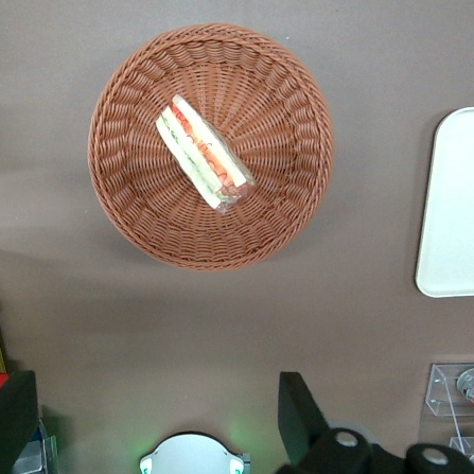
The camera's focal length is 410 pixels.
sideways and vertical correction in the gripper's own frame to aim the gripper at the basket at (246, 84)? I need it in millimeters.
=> right by 81 millimeters, up by 190 millimeters
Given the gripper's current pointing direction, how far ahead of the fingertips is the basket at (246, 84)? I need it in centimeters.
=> 37.0 centimeters
